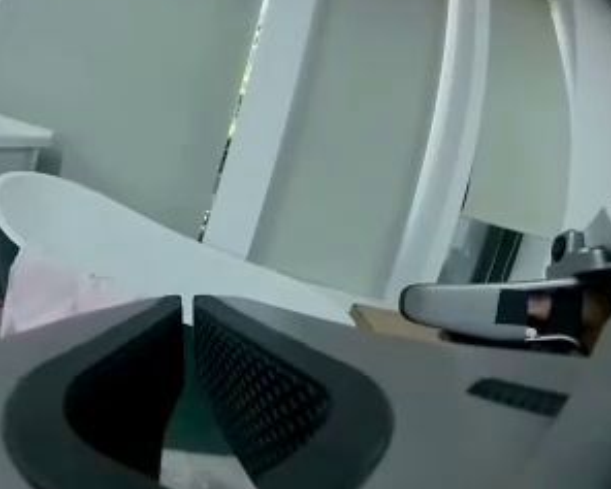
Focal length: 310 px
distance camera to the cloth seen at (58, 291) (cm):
54
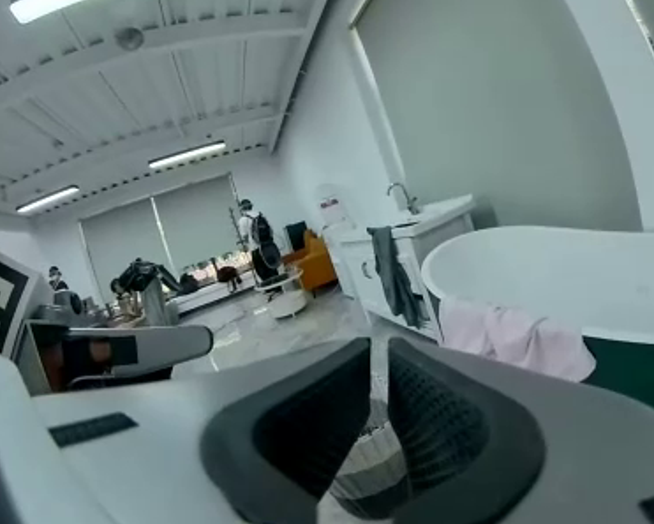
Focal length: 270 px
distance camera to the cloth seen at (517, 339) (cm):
53
